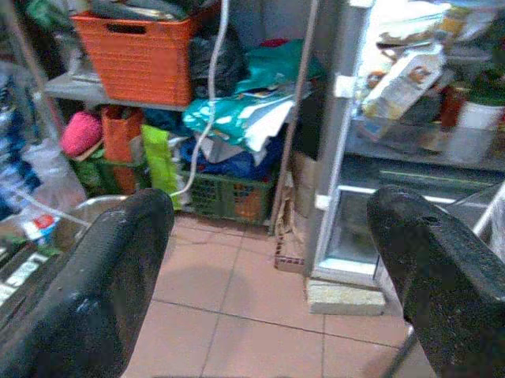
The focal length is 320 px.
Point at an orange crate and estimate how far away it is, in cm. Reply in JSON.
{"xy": [139, 57], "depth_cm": 77.5}
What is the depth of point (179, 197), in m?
1.057
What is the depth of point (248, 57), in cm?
87.9
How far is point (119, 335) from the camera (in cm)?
6.5
